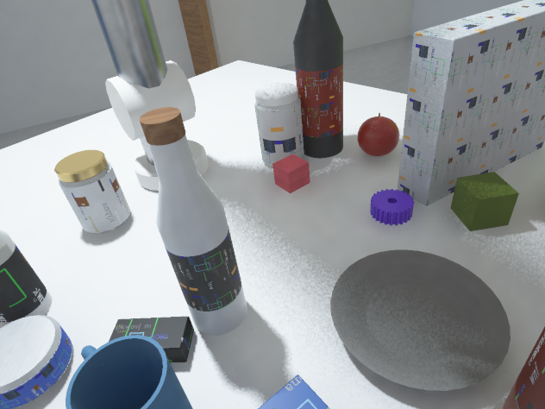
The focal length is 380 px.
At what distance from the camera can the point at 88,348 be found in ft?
0.985

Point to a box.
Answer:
(475, 97)

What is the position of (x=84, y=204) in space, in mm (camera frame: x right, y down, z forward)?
(-257, -1, 514)

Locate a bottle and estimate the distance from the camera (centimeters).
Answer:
(194, 228), 30.8 centimeters

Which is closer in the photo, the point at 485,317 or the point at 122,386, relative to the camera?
the point at 122,386

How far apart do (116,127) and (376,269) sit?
2.291 ft

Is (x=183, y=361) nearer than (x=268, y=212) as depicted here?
Yes

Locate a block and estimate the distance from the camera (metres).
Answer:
(483, 201), 0.445 metres

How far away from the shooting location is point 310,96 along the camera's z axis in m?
0.594

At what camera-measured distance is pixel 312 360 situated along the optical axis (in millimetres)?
357

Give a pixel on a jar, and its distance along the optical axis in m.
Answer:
(92, 191), 0.507 m

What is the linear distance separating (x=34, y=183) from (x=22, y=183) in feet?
0.080

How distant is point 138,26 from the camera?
50.3cm

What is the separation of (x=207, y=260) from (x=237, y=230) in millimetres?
194

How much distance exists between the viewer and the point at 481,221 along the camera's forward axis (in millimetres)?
463

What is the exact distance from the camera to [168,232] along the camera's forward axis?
31.2 cm

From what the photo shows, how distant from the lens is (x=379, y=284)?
0.413 m

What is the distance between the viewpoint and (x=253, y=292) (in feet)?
1.418

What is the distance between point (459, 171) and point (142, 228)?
0.456 metres

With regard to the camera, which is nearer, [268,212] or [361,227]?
[361,227]

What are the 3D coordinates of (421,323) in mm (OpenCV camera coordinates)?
(147, 117, 372)
